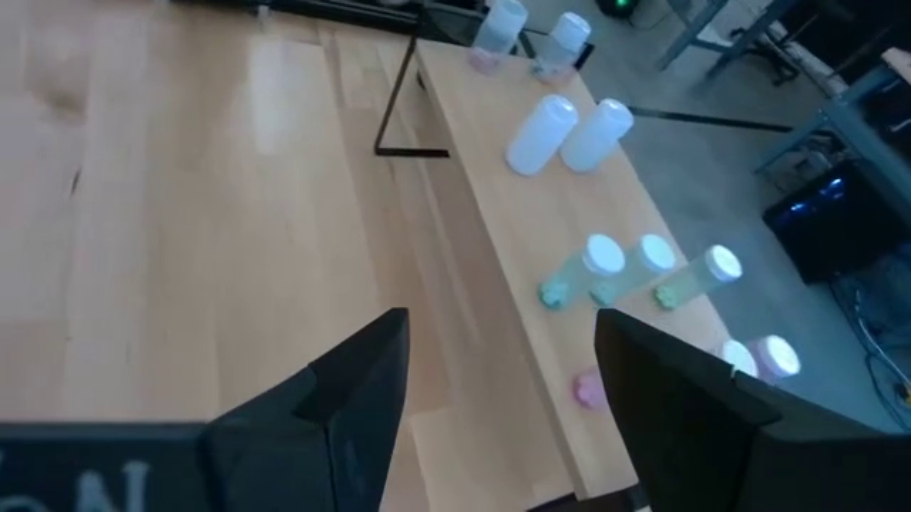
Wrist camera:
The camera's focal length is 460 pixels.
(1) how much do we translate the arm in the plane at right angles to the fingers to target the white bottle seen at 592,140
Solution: 104 millimeters to the right and 8 millimeters up
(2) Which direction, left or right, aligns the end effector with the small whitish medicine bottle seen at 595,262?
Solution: right
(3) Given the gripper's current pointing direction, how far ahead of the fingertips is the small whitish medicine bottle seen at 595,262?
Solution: 160 millimeters
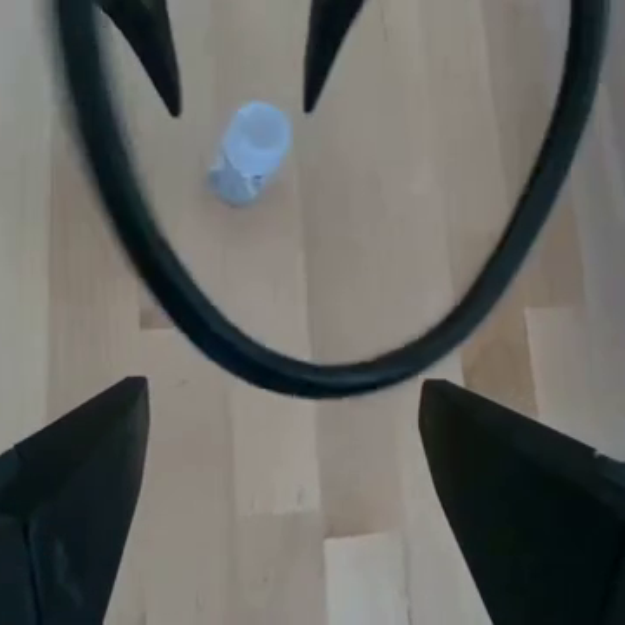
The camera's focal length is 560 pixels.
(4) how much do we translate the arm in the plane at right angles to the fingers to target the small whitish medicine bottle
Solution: 2 millimeters to the left and 33 millimeters up
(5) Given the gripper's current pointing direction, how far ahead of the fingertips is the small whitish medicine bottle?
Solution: 188 millimeters
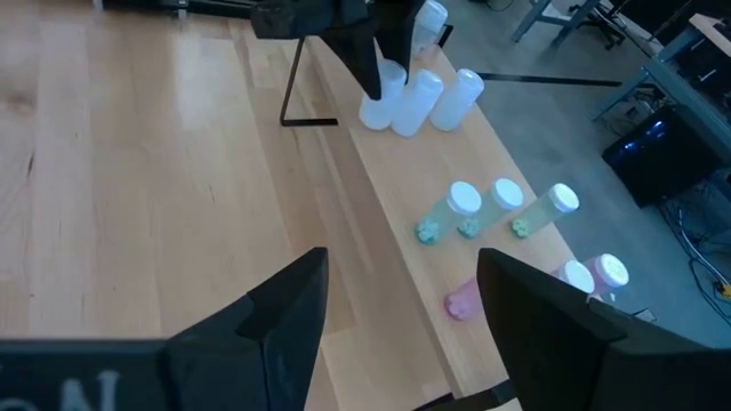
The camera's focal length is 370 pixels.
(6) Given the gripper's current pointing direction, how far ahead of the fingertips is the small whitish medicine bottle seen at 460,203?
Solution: 156 millimeters
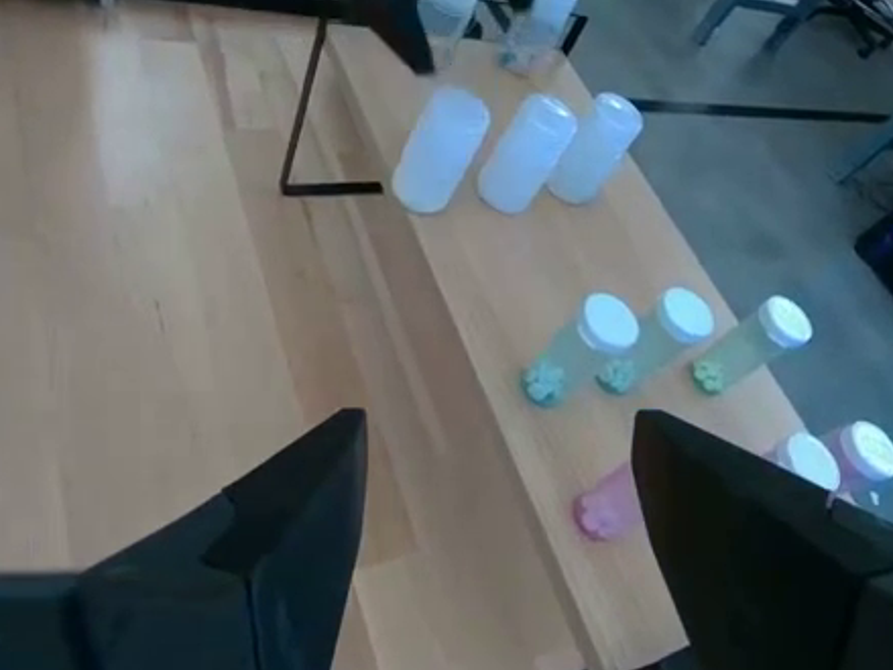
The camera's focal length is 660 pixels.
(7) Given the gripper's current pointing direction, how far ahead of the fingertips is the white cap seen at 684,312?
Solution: 185 millimeters
